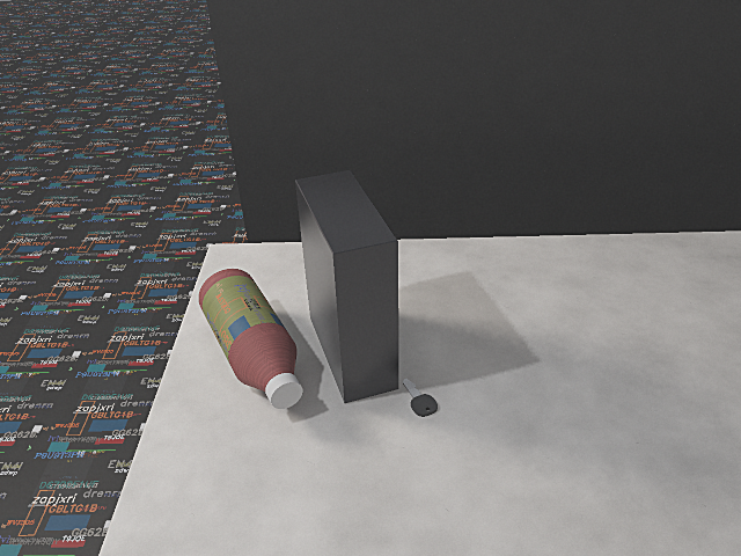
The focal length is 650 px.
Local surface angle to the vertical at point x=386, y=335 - 0 degrees
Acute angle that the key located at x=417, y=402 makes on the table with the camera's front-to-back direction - 24 degrees
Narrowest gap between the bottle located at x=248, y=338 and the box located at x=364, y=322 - 29 mm
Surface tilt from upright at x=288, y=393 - 0 degrees
